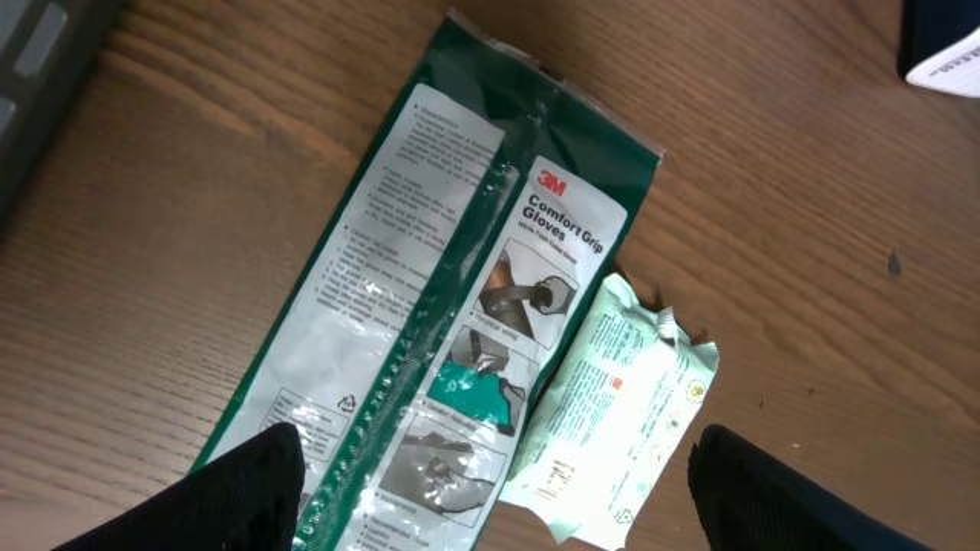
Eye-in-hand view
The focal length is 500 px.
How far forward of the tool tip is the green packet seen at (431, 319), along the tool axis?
13.5 cm.
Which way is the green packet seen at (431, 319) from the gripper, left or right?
Left.
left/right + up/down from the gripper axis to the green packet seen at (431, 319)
Left: 2.9 cm / down: 5.1 cm.
